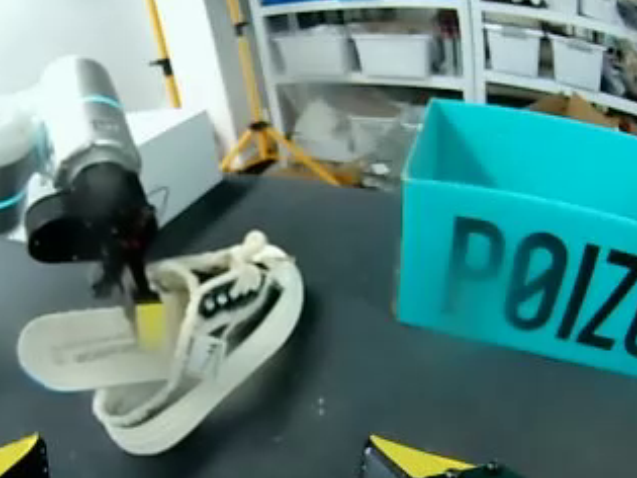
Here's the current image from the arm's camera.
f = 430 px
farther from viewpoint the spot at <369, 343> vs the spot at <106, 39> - The spot at <106, 39>
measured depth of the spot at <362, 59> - 2.11 m
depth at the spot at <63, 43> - 1.58 m
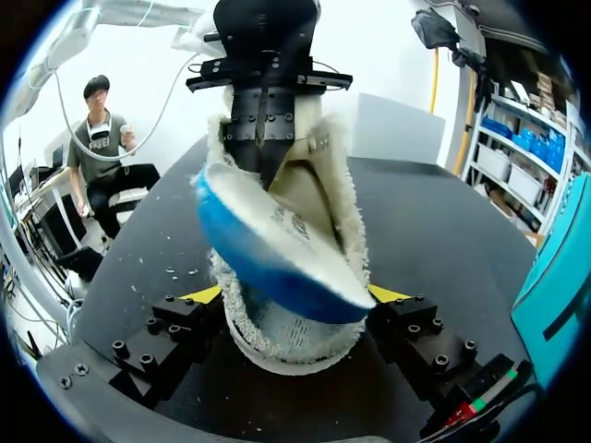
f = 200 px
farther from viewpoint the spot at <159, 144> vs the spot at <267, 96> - The spot at <159, 144>
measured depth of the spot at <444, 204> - 0.25 m
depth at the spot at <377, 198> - 0.24 m
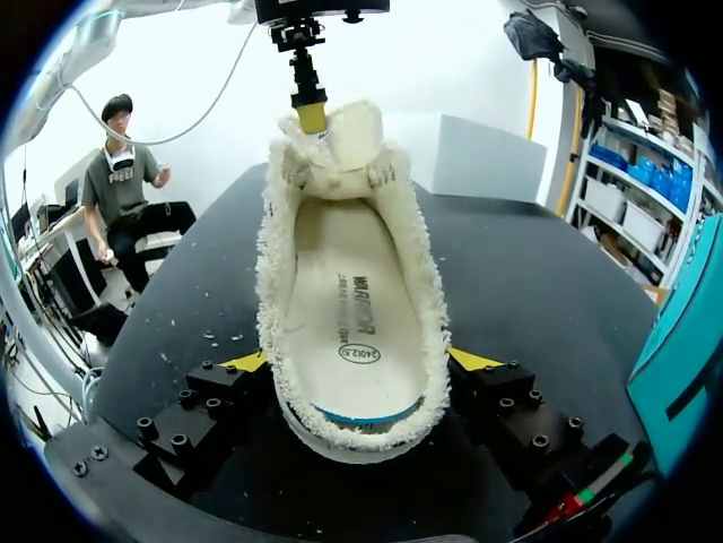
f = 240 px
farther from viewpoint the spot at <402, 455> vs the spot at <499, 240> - The spot at <499, 240>
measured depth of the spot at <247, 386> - 0.07 m
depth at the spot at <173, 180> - 1.26 m
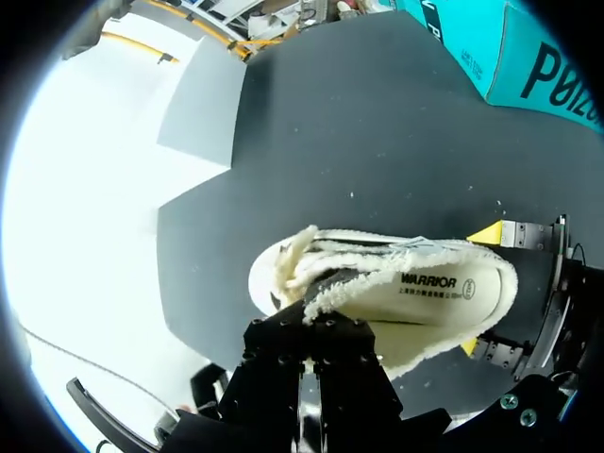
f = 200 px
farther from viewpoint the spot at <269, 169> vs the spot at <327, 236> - The spot at <269, 169>
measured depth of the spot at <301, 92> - 0.25 m
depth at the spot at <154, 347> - 0.96 m
